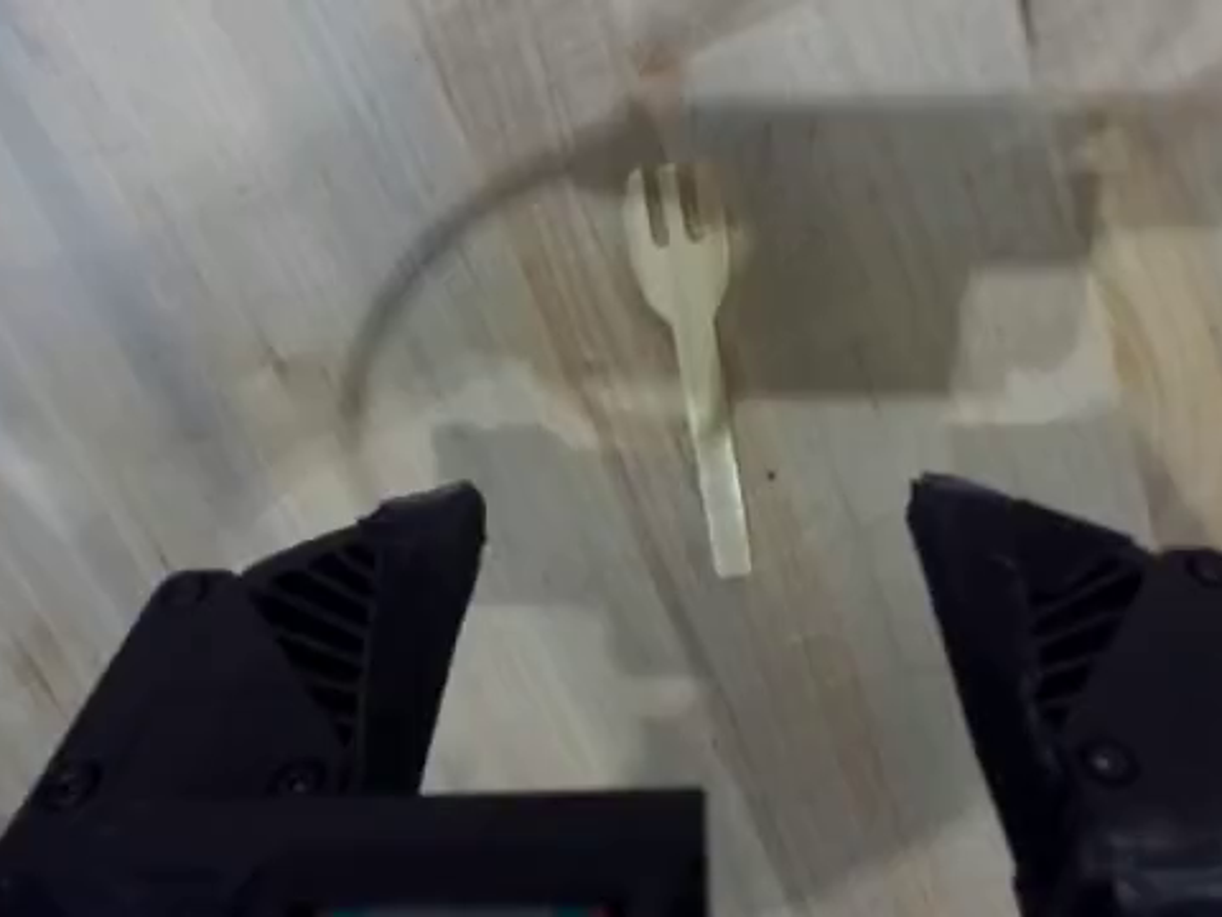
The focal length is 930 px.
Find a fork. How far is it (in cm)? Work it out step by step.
Pixel: (675, 230)
Opposite edges: (663, 167), (745, 574)
Apparent size = √((745 − 663)² + (574 − 167)²) = 415 px
True size ≈ 11.1 cm
Distance from the camera = focal length × true size ÷ apparent size = 930 × 11.1 ÷ 415 = 24.9 cm
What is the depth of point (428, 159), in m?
0.234
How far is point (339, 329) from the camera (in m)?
0.250
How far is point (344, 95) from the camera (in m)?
0.231
